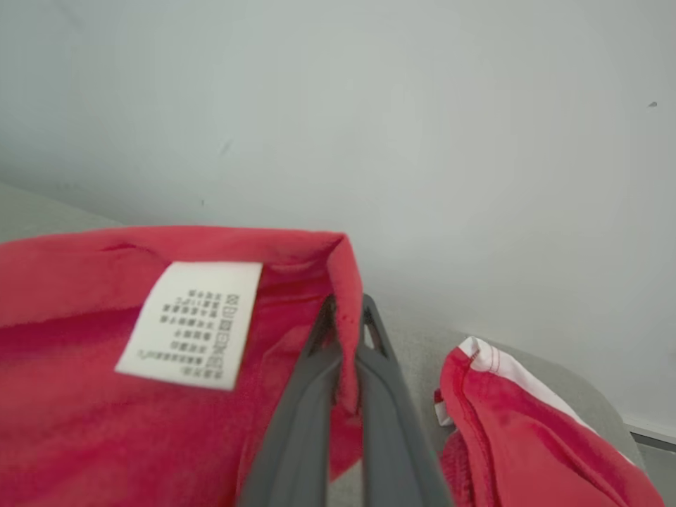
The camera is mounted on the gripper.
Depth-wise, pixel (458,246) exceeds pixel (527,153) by 0.10 m.
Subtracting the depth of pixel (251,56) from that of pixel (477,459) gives -0.11 m.
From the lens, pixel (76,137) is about 0.42 m away.
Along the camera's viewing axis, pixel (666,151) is 0.30 m out.
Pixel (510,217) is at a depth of 0.38 m.
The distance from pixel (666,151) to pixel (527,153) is 0.12 m.
